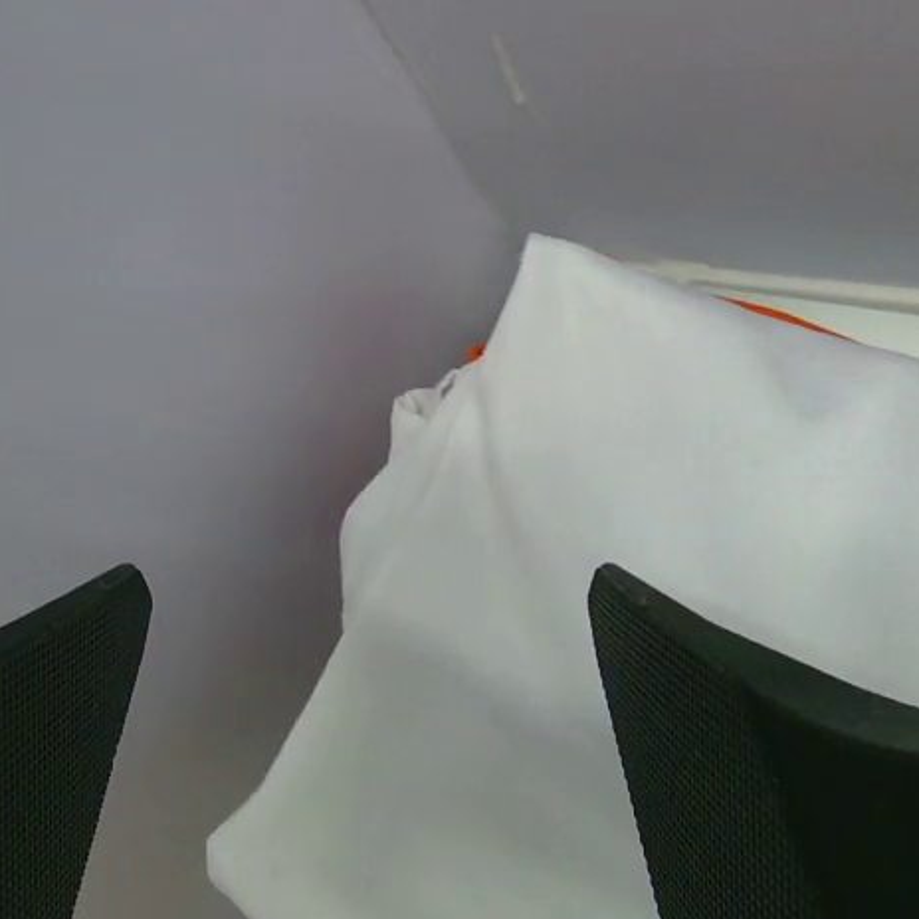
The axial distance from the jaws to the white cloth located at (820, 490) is 0.038 m.
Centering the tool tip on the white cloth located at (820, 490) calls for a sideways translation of 0.110 m to the right.
